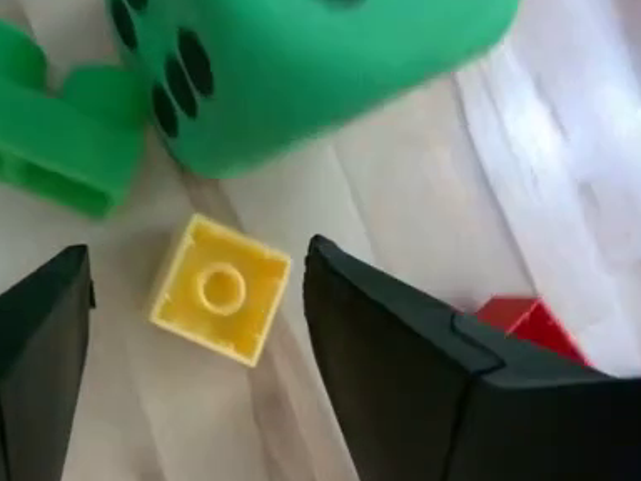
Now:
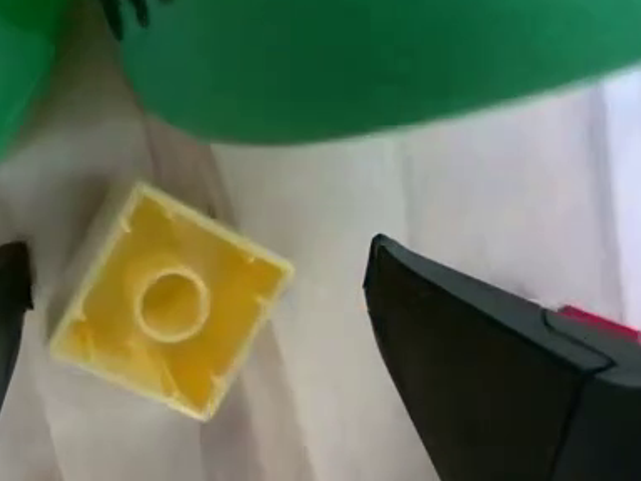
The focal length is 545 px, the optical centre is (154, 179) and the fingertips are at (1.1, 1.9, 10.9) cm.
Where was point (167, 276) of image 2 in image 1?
[217, 272]
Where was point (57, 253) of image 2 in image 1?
[142, 279]
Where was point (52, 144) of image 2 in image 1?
[135, 213]
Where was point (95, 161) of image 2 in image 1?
[161, 222]
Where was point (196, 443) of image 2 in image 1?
[250, 414]
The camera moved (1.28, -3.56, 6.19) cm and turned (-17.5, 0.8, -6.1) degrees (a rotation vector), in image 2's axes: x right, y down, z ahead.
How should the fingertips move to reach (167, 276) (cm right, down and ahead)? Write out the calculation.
Match in image 1: (217, 272)
Lens distortion: small
Without the rotation = (217, 272) rotated by (17.5, -0.8, 6.1) degrees = (208, 110)
Disparity in y = 110 - 276 = -166 px
Pixels from centre = 110 - 179 = -69 px
Depth = (focal length * move down - pixels from centre * move ahead) / disparity = (545 * (-3.56) - (-69) * 6.19) / (-166) = (-1940.2 - (-427.11)) / (-166) = -1513.09 / (-166) = 9.1 cm
Right of the camera = (x - centre x) * depth / focal length = (167 - 154) * 9.1 / 545 = 0.2 cm
Down from the camera = (y - centre y) * depth / focal length = (276 - 179) * 9.1 / 545 = 1.6 cm
Offset = (right, down, depth) - fingertips = (0.2, 1.6, 9.1) - (1.1, 1.9, 10.9) = (-0.9, -0.3, -1.8) cm
Between the fingers? yes
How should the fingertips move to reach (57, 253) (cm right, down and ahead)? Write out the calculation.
Match in image 1: (142, 279)
Lens distortion: small
Without the rotation = (142, 279) rotated by (17.5, -0.8, 6.1) degrees = (133, 109)
Disparity in y = 109 - 253 = -144 px
Pixels from centre = 109 - 179 = -70 px
Depth = (focal length * move down - pixels from centre * move ahead) / disparity = (545 * (-3.56) - (-70) * 6.19) / (-144) = (-1940.2 - (-433.3)) / (-144) = -1506.9 / (-144) = 10.5 cm
Right of the camera = (x - centre x) * depth / focal length = (57 - 154) * 10.5 / 545 = -1.9 cm
Down from the camera = (y - centre y) * depth / focal length = (253 - 179) * 10.5 / 545 = 1.4 cm
Offset = (right, down, depth) - fingertips = (-1.9, 1.4, 10.5) - (1.1, 1.9, 10.9) = (-3.0, -0.5, -0.4) cm
Between the fingers? maybe
